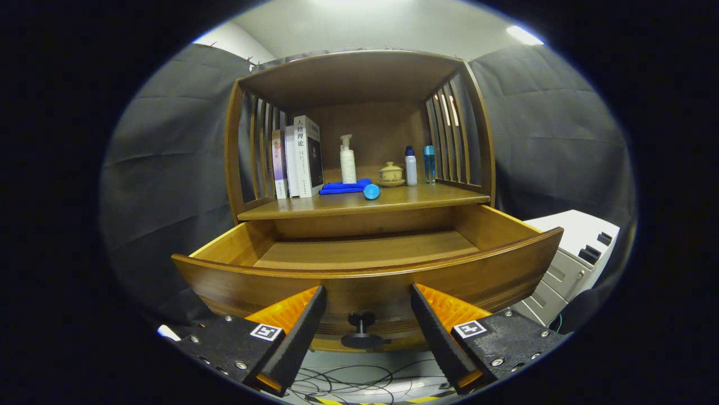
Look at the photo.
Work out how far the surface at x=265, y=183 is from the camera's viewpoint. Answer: 18.1 inches
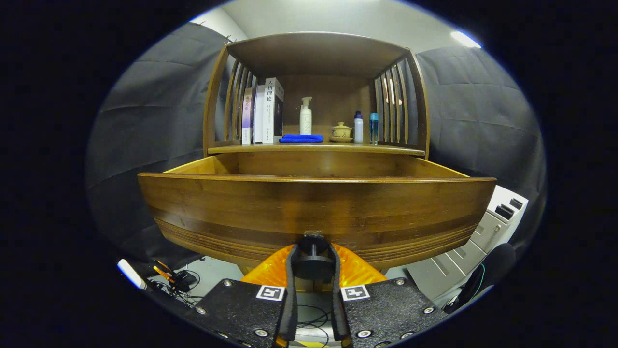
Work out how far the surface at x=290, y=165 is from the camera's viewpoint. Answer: 16.6 inches
